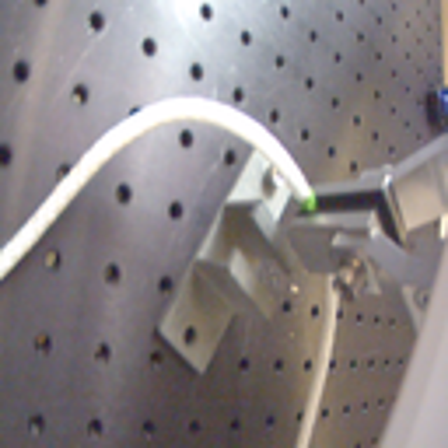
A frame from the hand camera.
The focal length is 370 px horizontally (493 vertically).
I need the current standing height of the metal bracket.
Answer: 0.029 m.
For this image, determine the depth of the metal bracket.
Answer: 0.160 m.
